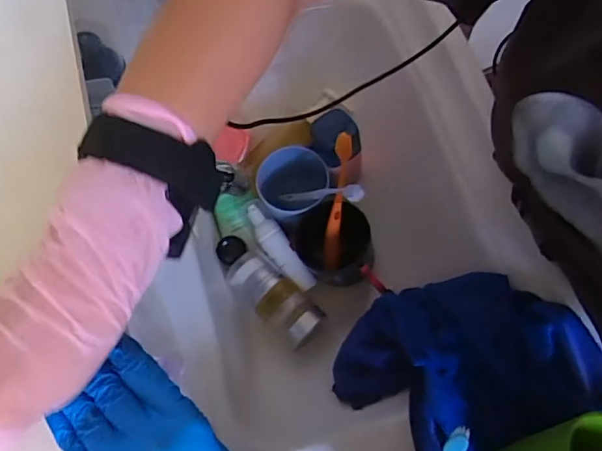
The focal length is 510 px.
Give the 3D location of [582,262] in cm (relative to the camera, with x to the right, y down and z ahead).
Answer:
(19.8, 2.6, 35.8)

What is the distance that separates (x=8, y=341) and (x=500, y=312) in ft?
1.294

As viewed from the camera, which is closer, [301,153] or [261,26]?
[261,26]

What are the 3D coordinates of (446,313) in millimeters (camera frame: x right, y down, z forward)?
(135, 82, 473)

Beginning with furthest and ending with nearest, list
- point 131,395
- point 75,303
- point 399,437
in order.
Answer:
point 399,437 → point 131,395 → point 75,303

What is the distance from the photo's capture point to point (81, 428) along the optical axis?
25.0 cm

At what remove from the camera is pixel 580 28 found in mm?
273

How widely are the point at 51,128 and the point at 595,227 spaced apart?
36.9cm

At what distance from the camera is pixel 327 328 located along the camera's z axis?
1.982ft

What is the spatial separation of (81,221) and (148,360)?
81 mm

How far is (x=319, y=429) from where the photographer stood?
490 millimetres

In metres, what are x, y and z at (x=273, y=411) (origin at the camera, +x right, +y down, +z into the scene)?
(-0.027, 0.185, 0.508)

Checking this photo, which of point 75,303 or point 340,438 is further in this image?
point 340,438

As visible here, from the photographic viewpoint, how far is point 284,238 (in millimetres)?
622

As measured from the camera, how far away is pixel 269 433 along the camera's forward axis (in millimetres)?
483

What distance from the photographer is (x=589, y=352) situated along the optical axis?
0.448 m

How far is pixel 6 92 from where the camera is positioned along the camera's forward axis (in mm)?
350

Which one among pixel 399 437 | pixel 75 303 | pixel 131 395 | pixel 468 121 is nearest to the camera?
pixel 75 303

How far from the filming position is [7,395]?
209 mm

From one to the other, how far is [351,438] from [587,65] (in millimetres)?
365

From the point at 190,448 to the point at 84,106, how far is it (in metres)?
0.244

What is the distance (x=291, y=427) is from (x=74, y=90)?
0.353 m

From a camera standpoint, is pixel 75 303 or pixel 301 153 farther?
pixel 301 153
